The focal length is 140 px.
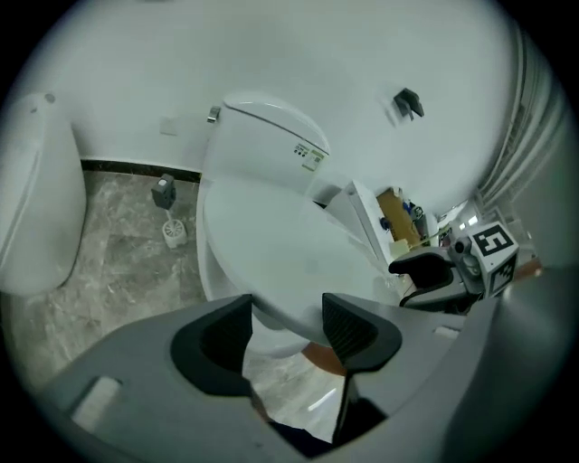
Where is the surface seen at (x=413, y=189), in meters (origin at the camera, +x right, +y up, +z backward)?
(1.574, 0.500, -1.331)

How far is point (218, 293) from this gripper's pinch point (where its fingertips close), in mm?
202

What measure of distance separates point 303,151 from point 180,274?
0.745 metres

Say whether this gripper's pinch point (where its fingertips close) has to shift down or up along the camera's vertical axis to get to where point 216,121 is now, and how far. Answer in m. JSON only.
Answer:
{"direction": "up", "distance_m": 0.326}

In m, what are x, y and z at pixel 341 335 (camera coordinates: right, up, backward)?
(0.031, -0.064, -0.067)

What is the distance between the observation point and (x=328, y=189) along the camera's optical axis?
111.9cm

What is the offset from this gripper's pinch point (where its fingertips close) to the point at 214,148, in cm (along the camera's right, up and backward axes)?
(-21.0, 27.3, -20.5)

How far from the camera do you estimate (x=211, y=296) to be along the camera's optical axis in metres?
0.225

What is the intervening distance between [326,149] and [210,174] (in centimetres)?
38.3

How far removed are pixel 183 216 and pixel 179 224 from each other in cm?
13.7

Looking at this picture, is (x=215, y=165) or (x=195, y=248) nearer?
(x=215, y=165)

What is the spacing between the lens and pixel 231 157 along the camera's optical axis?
0.353 meters

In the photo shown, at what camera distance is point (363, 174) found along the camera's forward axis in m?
1.005

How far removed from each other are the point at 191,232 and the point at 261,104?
0.676m

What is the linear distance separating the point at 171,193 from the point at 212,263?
1.027 feet

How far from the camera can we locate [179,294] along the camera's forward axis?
0.490 meters

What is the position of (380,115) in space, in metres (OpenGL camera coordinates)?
(0.520, 0.649, -0.554)

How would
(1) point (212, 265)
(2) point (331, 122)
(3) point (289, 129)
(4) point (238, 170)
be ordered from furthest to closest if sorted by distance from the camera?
(2) point (331, 122) > (4) point (238, 170) > (3) point (289, 129) > (1) point (212, 265)

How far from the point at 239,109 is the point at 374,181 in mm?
1259

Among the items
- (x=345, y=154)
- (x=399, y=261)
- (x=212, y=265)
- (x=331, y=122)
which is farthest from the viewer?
(x=345, y=154)

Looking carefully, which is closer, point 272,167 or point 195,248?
point 272,167

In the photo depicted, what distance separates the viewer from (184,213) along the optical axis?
65.8 cm

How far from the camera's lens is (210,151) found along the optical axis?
320mm

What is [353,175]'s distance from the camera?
3.322 ft

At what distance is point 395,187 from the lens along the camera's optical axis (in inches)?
47.99

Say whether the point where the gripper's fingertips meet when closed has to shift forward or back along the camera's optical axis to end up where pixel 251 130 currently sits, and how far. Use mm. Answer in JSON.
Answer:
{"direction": "forward", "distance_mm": 205}

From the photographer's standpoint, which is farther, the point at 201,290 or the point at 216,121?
the point at 201,290
